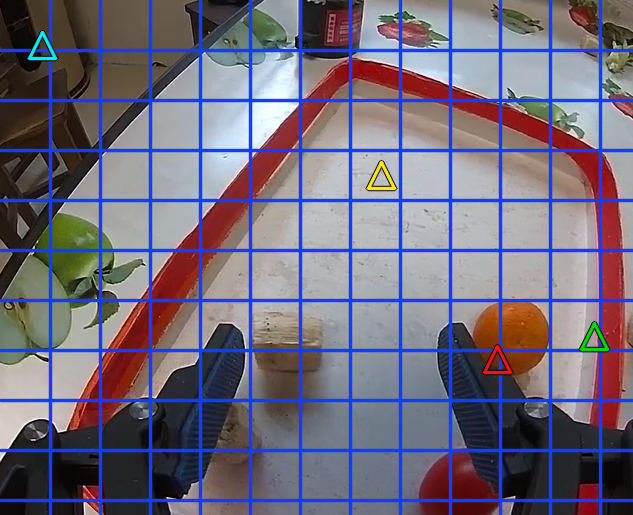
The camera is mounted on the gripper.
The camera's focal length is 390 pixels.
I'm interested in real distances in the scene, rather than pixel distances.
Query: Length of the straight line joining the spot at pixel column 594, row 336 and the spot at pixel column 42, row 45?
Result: 1979 mm
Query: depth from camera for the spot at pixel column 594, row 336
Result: 170 mm
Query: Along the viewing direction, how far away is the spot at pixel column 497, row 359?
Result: 149 mm
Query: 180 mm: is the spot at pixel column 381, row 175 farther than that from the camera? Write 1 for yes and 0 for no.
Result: 1
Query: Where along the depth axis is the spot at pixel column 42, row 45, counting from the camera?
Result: 1230 mm
